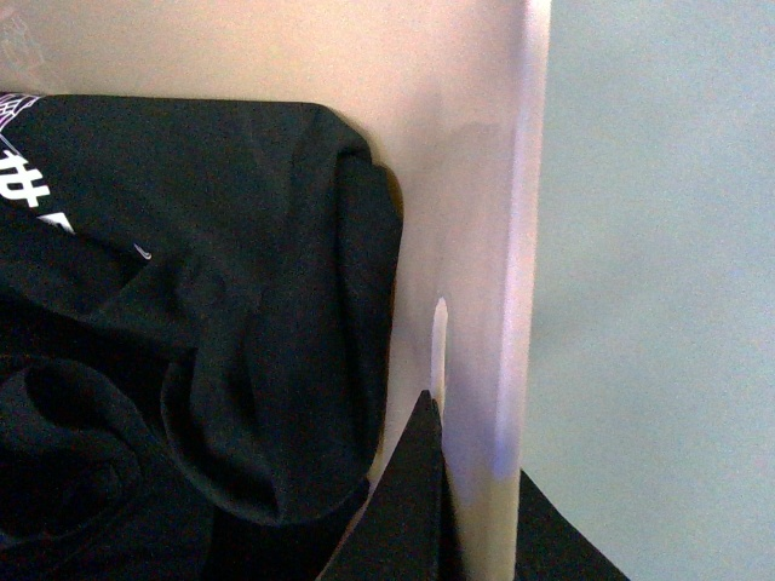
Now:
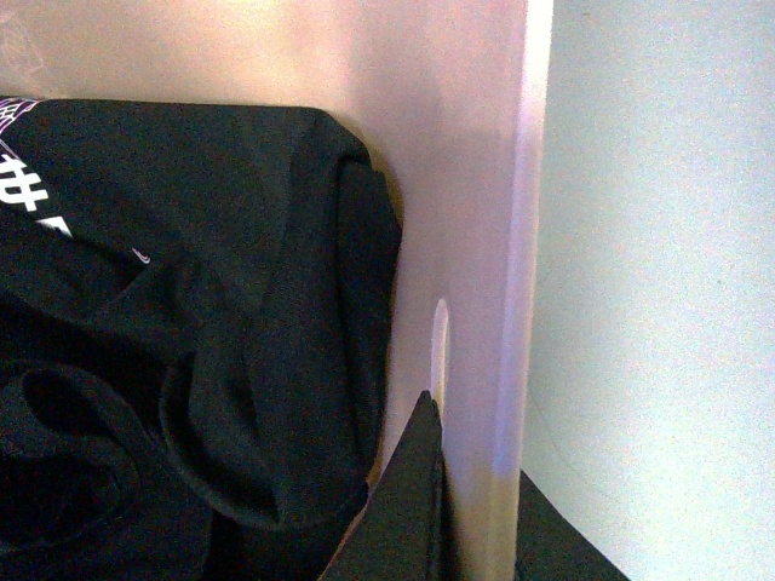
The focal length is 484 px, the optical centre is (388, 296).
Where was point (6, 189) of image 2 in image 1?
[8, 185]
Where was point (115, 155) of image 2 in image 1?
[119, 152]
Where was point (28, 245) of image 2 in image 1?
[30, 240]
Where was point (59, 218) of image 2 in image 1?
[61, 214]
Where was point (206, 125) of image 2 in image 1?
[209, 122]
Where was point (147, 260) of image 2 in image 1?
[148, 256]
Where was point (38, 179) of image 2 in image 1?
[39, 175]
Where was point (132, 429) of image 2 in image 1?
[136, 424]
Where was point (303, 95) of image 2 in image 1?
[305, 92]
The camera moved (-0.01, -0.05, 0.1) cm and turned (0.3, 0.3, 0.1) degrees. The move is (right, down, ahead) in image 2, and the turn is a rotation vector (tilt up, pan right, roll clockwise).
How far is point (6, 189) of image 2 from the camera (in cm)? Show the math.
Match in image 1: (8, 185)
Lens distortion: small
Corrected for the turn = (8, 185) rotated by (-0.3, -0.3, -0.1) degrees = (4, 188)
Parallax in x = 4 − 6 = -2 px, too small to triangulate
Estimated depth ≈ 22.1 cm
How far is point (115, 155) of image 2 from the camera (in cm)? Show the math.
Match in image 1: (119, 152)
Lens distortion: small
Corrected for the turn = (119, 152) rotated by (-0.3, -0.3, -0.1) degrees = (116, 155)
Parallax in x = 116 − 115 = 1 px, too small to triangulate
Estimated depth ≈ 20.1 cm
